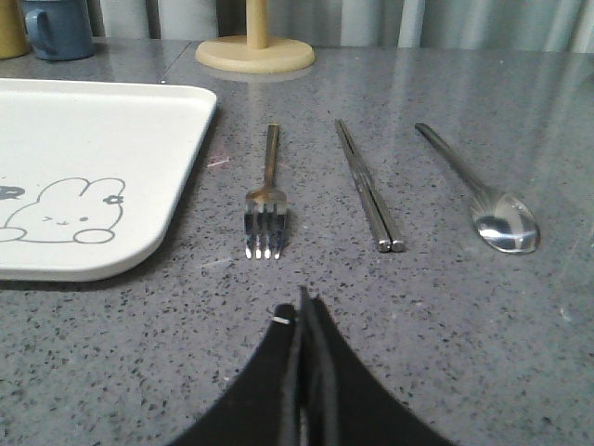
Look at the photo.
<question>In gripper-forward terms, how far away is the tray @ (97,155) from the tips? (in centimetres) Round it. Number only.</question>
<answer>22</answer>
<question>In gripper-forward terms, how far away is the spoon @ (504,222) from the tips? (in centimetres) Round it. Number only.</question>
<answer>15</answer>
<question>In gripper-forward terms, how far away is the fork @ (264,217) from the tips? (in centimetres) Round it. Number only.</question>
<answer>14</answer>
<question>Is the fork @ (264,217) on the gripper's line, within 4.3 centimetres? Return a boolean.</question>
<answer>true</answer>
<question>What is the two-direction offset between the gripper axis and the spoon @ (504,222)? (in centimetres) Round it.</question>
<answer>right by 12, then down by 3</answer>
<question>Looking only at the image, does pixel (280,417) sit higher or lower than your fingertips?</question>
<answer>lower</answer>
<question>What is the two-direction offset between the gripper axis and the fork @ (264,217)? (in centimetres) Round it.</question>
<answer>left by 2, then down by 2</answer>
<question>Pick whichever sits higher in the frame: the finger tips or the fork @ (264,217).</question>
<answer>the fork @ (264,217)</answer>
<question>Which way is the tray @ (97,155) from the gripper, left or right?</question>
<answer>left</answer>
